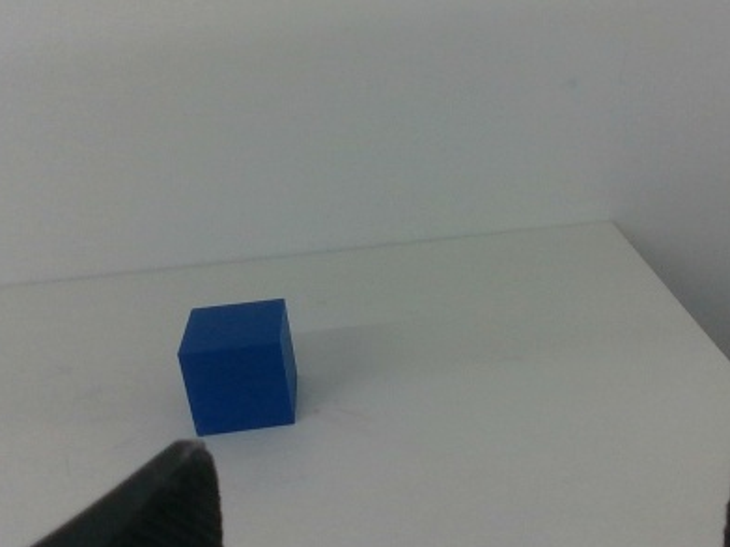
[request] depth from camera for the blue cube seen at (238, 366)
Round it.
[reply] 43 cm
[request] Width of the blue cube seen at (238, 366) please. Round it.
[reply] 6 cm
